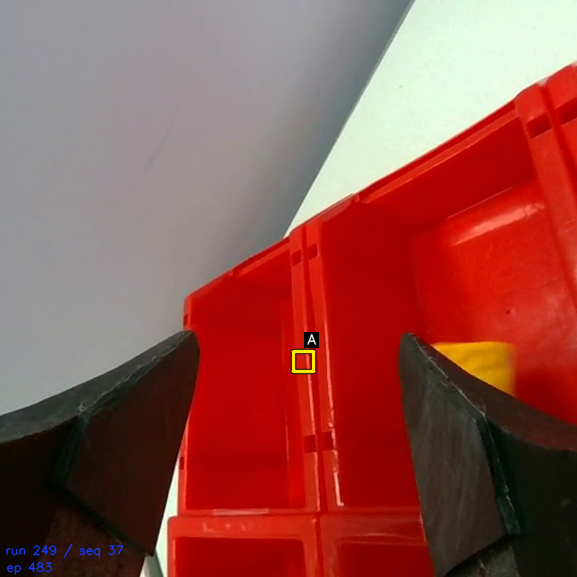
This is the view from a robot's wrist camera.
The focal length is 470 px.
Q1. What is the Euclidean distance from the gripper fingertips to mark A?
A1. 6.5 cm

